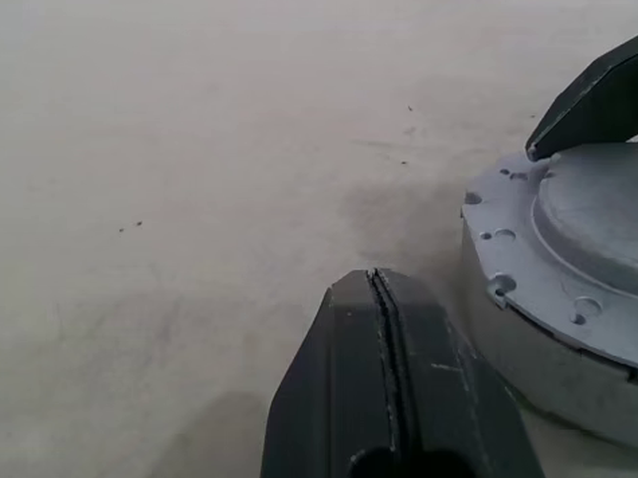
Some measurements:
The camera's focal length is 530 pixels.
* **point x=392, y=223 z distance from camera:** 17.6 cm
* **3D distance between point x=309, y=151 and point x=625, y=298:** 13.3 cm
* **depth reading for point x=309, y=151:** 21.0 cm
* **closest to lens, point x=625, y=298 or point x=328, y=263:** point x=625, y=298
